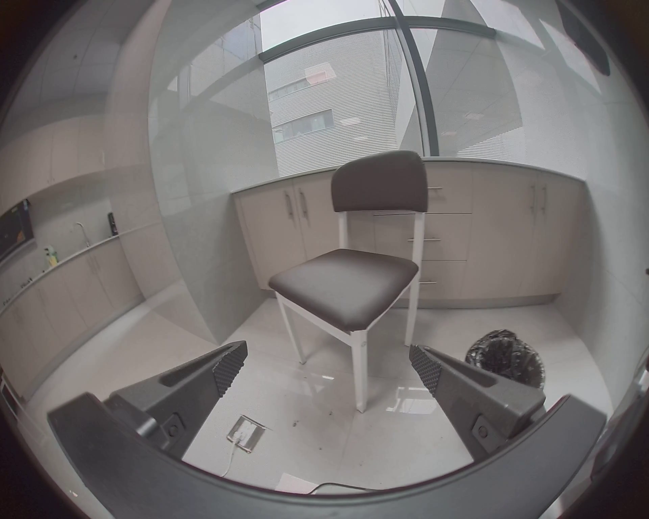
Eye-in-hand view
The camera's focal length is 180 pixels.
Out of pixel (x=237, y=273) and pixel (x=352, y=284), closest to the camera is pixel (x=352, y=284).
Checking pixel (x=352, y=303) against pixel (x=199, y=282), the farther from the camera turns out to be pixel (x=199, y=282).
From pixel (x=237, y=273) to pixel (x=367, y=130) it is 1.291 m.
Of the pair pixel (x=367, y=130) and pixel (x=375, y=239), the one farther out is pixel (x=367, y=130).
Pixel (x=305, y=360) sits 0.725 m from the camera.
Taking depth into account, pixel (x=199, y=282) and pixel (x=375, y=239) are 0.890 m apart.
